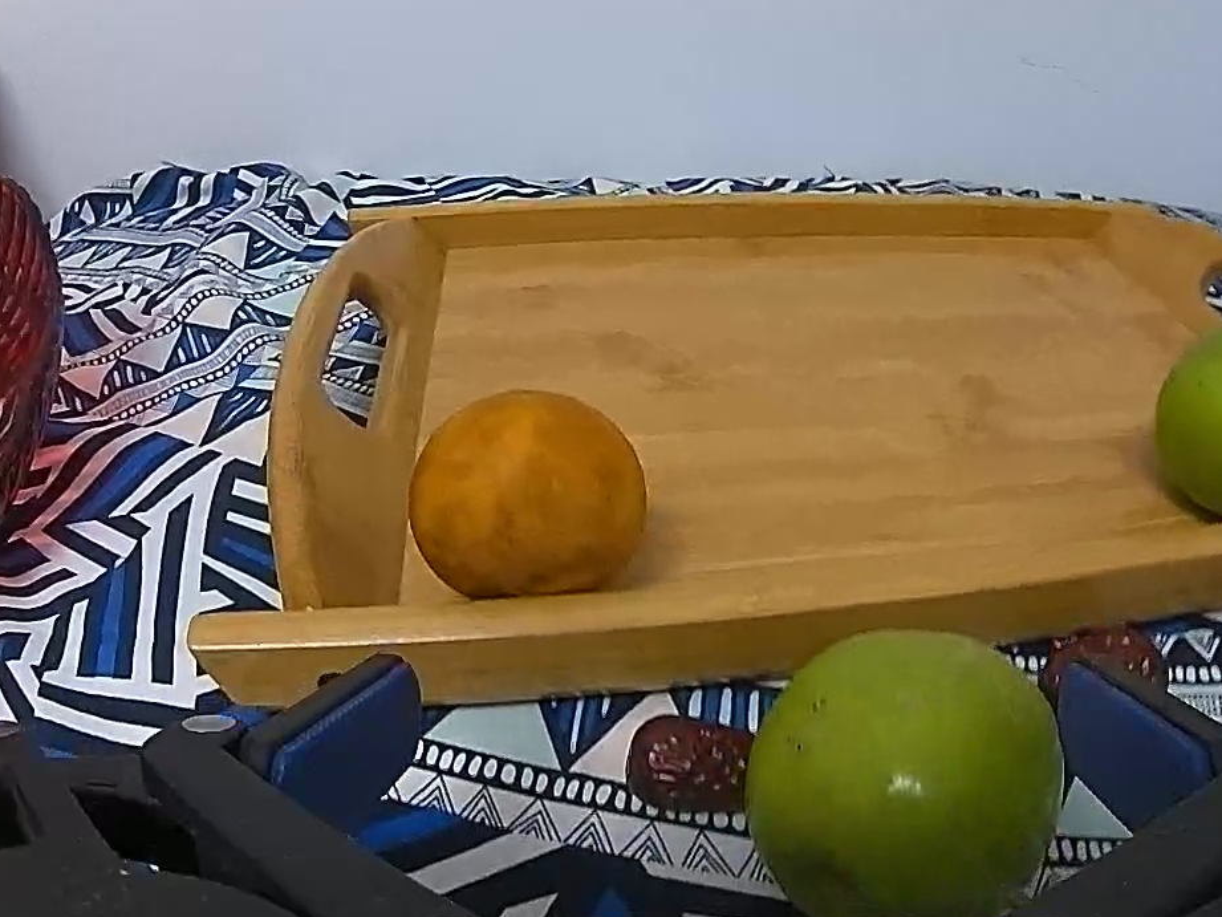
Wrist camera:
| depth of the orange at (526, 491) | 0.190 m |
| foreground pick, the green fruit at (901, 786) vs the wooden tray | the green fruit |
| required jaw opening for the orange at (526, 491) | 0.049 m |
